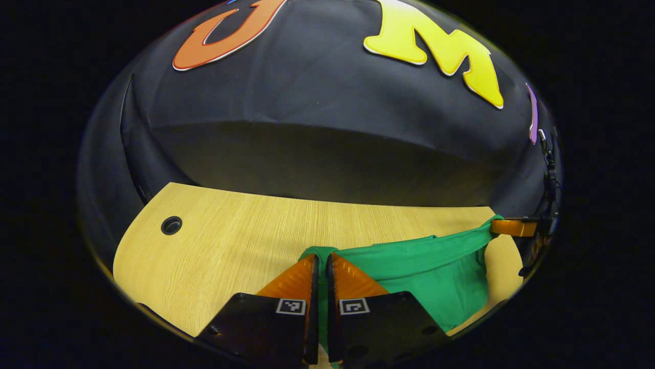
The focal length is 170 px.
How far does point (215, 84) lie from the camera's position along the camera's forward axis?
16.9 cm

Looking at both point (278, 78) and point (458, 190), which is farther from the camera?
point (458, 190)

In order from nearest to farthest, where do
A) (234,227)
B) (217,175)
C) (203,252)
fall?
(203,252) < (234,227) < (217,175)

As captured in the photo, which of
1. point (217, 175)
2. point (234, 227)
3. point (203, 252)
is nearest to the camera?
point (203, 252)

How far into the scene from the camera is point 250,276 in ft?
0.559

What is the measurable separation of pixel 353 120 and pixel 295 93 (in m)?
0.102

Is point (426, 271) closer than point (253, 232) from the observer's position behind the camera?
Yes

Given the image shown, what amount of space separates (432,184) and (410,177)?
0.058m

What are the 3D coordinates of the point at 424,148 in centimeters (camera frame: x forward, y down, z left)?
(25.6, -8.0, -18.3)

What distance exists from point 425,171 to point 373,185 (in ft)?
0.373

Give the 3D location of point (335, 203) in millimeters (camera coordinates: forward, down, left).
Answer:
(323, 37, -18)

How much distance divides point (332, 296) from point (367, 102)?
0.880ft

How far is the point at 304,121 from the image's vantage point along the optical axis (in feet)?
0.765

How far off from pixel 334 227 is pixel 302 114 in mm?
214

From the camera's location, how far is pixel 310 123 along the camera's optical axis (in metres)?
0.236

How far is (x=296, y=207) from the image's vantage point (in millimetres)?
302

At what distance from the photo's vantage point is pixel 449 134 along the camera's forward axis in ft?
0.733

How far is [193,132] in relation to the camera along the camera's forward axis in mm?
220

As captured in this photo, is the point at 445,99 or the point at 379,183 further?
the point at 379,183

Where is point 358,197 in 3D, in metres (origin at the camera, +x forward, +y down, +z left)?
(0.337, 0.024, -0.067)

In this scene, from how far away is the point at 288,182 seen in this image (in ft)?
1.013

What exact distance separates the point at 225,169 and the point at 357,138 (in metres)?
0.260

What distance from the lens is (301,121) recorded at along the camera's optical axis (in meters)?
0.232
